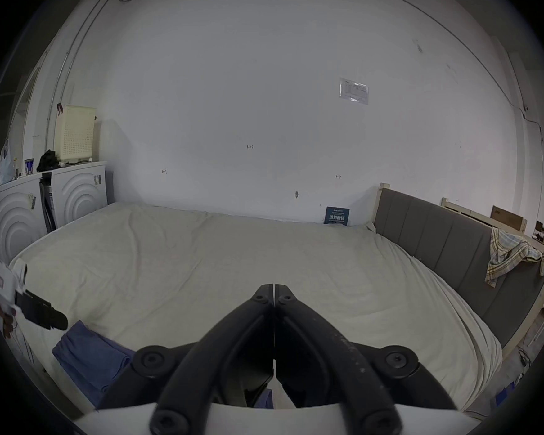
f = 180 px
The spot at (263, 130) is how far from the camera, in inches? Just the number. 41
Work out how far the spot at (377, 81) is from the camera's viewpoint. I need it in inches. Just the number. 35
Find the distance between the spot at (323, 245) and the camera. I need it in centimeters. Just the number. 82
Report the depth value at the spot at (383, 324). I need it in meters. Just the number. 0.36
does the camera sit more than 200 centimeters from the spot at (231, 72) no
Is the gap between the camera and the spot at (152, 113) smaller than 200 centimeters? yes
